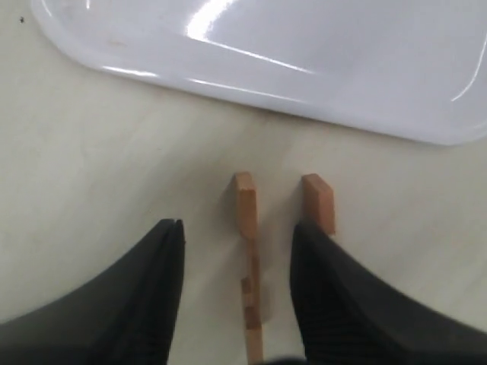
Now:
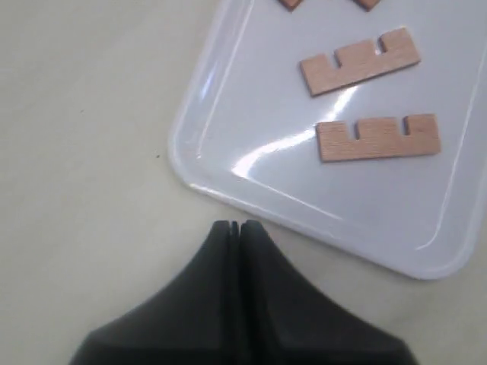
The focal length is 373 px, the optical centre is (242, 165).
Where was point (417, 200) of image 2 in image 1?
[448, 27]
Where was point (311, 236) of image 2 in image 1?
[292, 114]
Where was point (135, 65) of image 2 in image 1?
out of view
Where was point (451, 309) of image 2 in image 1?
out of view
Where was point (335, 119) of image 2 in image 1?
out of view
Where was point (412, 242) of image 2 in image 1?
[439, 95]
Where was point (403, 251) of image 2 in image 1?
[427, 110]
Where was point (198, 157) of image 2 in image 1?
[83, 10]
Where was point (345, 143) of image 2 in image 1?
out of view
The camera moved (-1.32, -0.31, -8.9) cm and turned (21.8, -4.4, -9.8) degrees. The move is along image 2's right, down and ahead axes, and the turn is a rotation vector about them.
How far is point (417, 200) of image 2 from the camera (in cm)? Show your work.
In image 1: (448, 27)
Lens distortion: small
With the camera's turn undone = (448, 27) rotated by (-21.8, 4.4, 9.8) degrees = (485, 210)
Shift in x = 485 − 417 = 68 px
Pixels from centre = 485 − 242 = 243 px
Depth = (focal length × move right − pixels from centre × move ahead) ÷ shift = (373 × (-1.32) − 243 × (-8.9)) ÷ 68 = (-492.36 − (-2162.7)) ÷ 68 = 1670.34 ÷ 68 = 24.6 cm
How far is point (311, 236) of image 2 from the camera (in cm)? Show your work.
In image 1: (292, 114)
Lens distortion: small
With the camera's turn undone = (292, 114) rotated by (-21.8, 4.4, 9.8) degrees = (319, 270)
Shift in y = 270 − 236 = 34 px
Pixels from centre = 270 − 165 = 105 px
Depth = (focal length × move down − pixels from centre × move ahead) ÷ shift = (373 × (-0.31) − 105 × (-8.9)) ÷ 34 = (-115.63 − (-934.5)) ÷ 34 = 818.87 ÷ 34 = 24.1 cm
